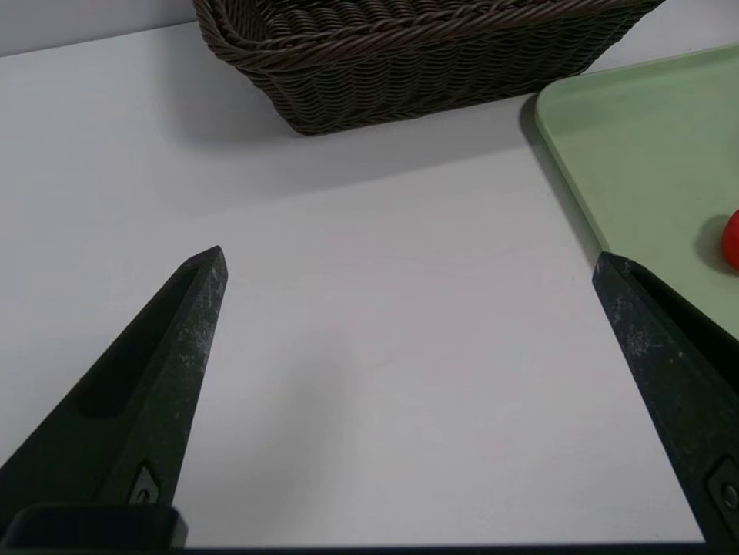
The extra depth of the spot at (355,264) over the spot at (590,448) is 5.9 cm.
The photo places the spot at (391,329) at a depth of 28.7 cm.
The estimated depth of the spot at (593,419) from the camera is 25.8 cm.
